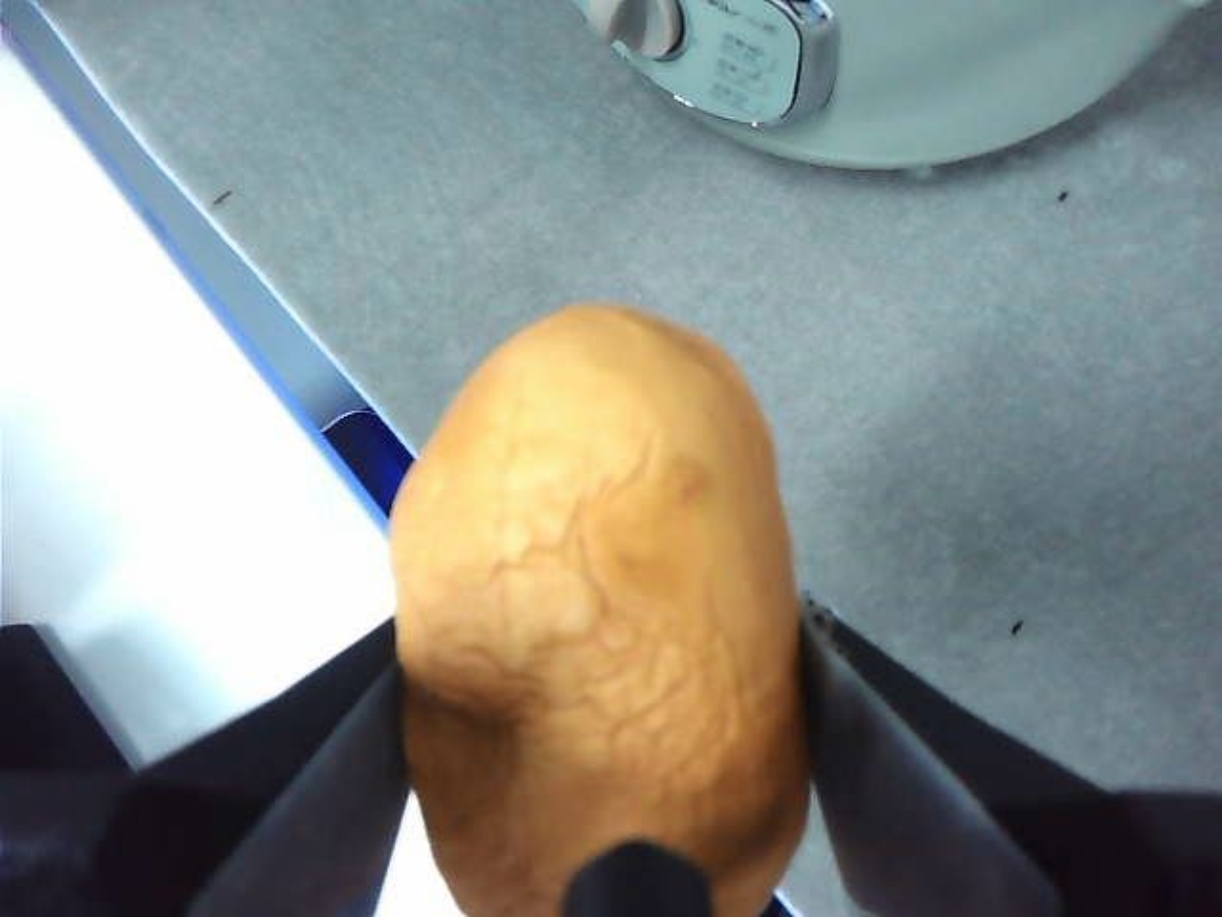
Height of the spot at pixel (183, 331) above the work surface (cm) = 0.0
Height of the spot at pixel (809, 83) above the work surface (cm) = 8.4
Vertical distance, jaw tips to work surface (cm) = 19.4
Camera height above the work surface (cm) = 32.9
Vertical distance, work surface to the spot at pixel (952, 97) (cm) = 7.3
